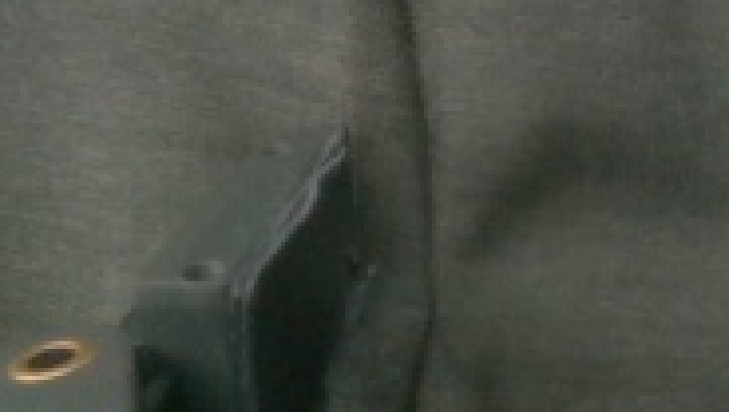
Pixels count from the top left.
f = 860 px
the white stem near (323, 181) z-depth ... not found
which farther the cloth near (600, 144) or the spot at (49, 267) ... the spot at (49, 267)
